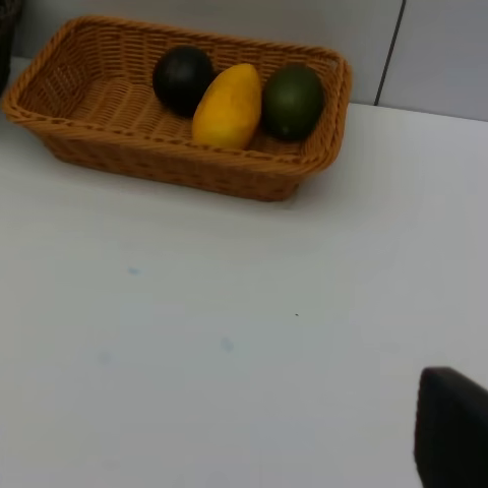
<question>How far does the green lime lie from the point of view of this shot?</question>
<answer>57.5 cm</answer>
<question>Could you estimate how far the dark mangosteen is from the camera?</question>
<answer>59.9 cm</answer>
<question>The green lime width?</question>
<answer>5.7 cm</answer>
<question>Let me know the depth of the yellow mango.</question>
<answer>55.3 cm</answer>
